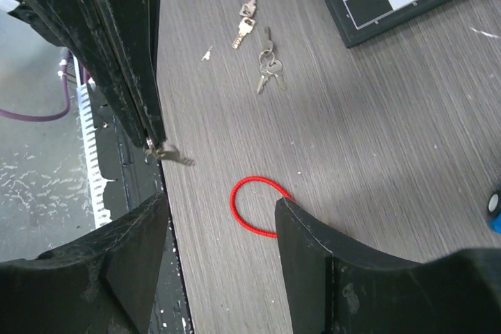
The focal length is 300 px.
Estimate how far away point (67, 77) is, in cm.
49.5
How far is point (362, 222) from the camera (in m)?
0.304
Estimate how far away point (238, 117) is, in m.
0.370
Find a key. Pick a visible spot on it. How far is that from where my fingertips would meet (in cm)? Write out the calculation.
Where the fingertips would meet: at (220, 202), depth ≈ 14.9 cm
Key: at (246, 24), depth ≈ 37.7 cm
Forward = object depth - fingertip depth = 37.7 - 14.9 = 22.8 cm
Right of the fingertips ≈ 2.7 cm
Down from the fingertips ≈ -19.8 cm
Distance = sqrt(forward^2 + right^2 + down^2) = sqrt(22.8^2 + 2.7^2 + (-19.8)^2) = 30.3 cm
